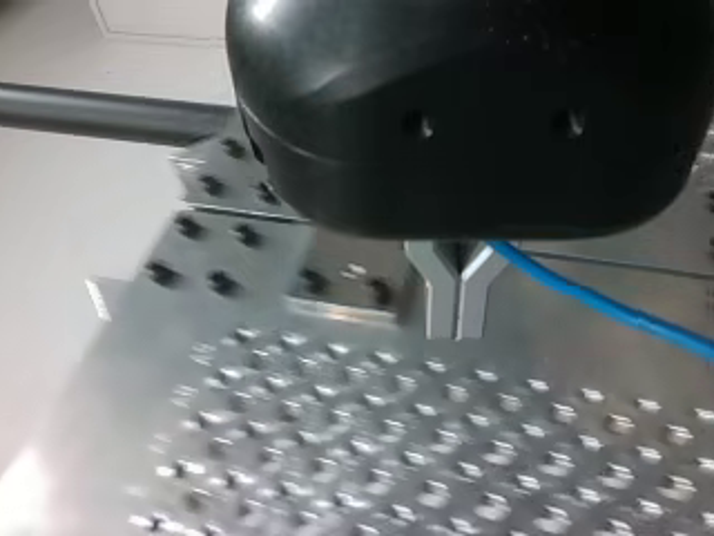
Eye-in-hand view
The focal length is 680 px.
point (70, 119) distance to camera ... 18.4 in
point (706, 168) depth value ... 12.8 in
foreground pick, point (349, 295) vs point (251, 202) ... point (349, 295)
